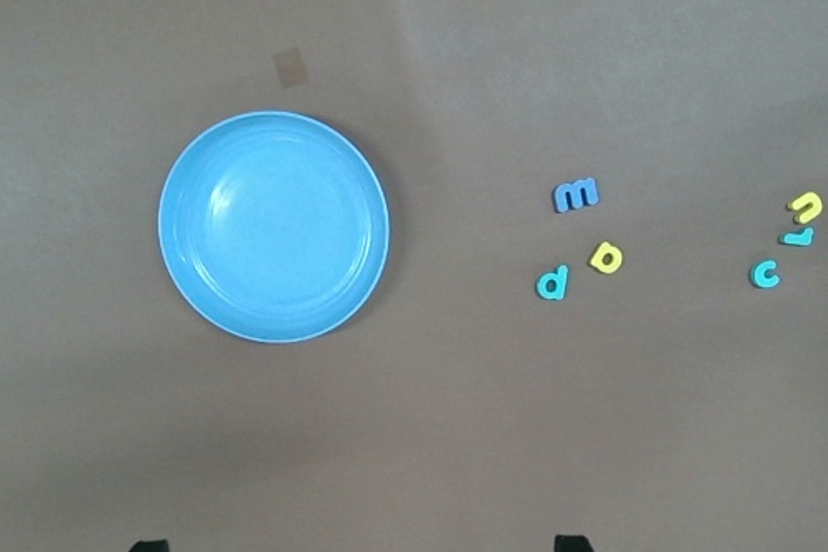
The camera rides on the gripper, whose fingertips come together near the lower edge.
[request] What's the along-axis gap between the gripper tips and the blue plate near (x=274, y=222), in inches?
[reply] around 16.3 in
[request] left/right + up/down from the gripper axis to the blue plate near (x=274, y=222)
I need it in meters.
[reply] 0.107 m to the left, then 0.099 m up
